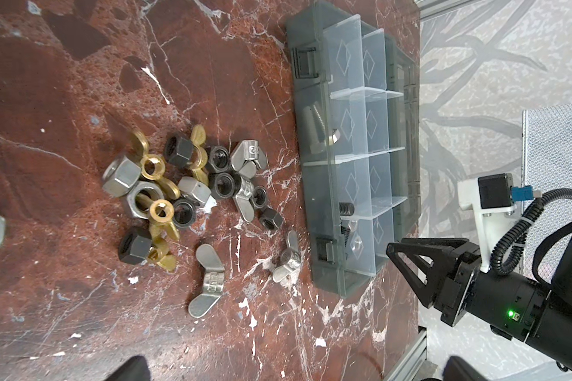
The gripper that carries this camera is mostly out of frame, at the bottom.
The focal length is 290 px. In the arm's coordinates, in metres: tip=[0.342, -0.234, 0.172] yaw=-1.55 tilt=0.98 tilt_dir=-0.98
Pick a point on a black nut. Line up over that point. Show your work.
Black nut: at (135, 244)
Going straight down, the gripper lands at: (113, 290)
Gap right in the picture ≈ 0.006 m
Gap up in the picture ≈ 0.030 m
Picture right, in the arm's axes = (cos(yaw), sin(yaw)) = (cos(-1.55), sin(-1.55)) = (0.021, -1.000)
Picture up, in the arm's axes = (-sin(yaw), cos(yaw)) = (1.000, 0.021)
Move = gap right × picture right + gap up × picture up = 0.006 × (0.021, -1.000) + 0.030 × (1.000, 0.021) = (0.030, -0.005) m
Target = tip + move = (0.342, -0.234) + (0.030, -0.005) = (0.372, -0.239) m
Distance to move = √(0.030² + (-0.005)²) = 0.030 m
Lined up before the move (within 0.02 m)? 0.030 ≥ 0.02, so no
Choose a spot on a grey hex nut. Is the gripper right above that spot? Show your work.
Grey hex nut: at (121, 174)
Going straight down, the gripper lands at: (113, 290)
Gap right in the picture ≈ -0.004 m
Gap up in the picture ≈ 0.071 m
Picture right, in the arm's axes = (cos(yaw), sin(yaw)) = (cos(-1.55), sin(-1.55)) = (0.021, -1.000)
Picture up, in the arm's axes = (-sin(yaw), cos(yaw)) = (1.000, 0.021)
Move = gap right × picture right + gap up × picture up = -0.004 × (0.021, -1.000) + 0.071 × (1.000, 0.021) = (0.071, 0.005) m
Target = tip + move = (0.342, -0.234) + (0.071, 0.005) = (0.413, -0.229) m
Distance to move = √(0.071² + 0.005²) = 0.071 m
Lined up (within 0.02 m)? 0.071 ≥ 0.02, so no
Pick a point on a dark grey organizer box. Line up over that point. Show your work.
Dark grey organizer box: at (354, 74)
Going straight down, the gripper lands at: (113, 290)
Gap right in the picture ≈ 0.229 m
Gap up in the picture ≈ 0.197 m
Picture right, in the arm's axes = (cos(yaw), sin(yaw)) = (cos(-1.55), sin(-1.55)) = (0.021, -1.000)
Picture up, in the arm's axes = (-sin(yaw), cos(yaw)) = (1.000, 0.021)
Move = gap right × picture right + gap up × picture up = 0.229 × (0.021, -1.000) + 0.197 × (1.000, 0.021) = (0.202, -0.225) m
Target = tip + move = (0.342, -0.234) + (0.202, -0.225) = (0.544, -0.459) m
Distance to move = √(0.202² + (-0.225)²) = 0.302 m
Lined up before the move (within 0.02 m)? 0.302 ≥ 0.02, so no
